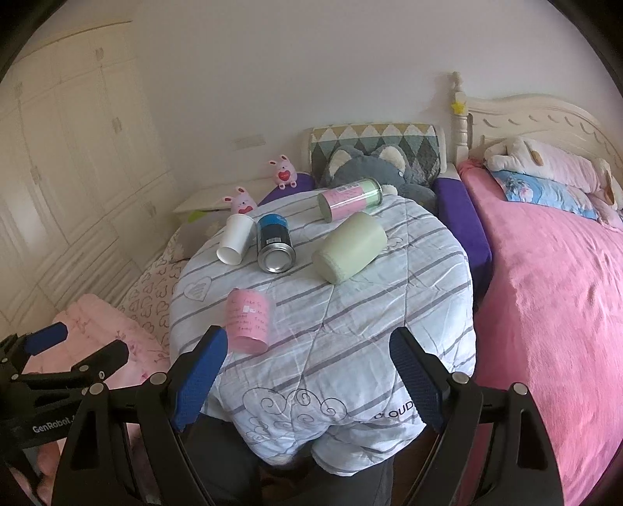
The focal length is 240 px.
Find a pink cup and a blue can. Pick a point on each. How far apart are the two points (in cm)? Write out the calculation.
Pink cup: at (249, 320), depth ~ 27.7 cm
Blue can: at (275, 249), depth ~ 38.2 cm
Gap in the image plane ~ 9.3 cm
Depth gap = 38.2 - 27.7 = 10.5 cm
Straight-line distance = sqrt(gap in the image plane**2 + depth gap**2) = sqrt(9.3**2 + 10.5**2) = 14.0 cm
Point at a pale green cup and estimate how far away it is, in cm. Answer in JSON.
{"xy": [351, 247], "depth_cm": 33.9}
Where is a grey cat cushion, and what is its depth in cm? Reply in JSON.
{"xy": [370, 167], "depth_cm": 95.8}
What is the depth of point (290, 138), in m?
1.351
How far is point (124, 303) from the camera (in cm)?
116.7
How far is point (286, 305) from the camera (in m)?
0.352
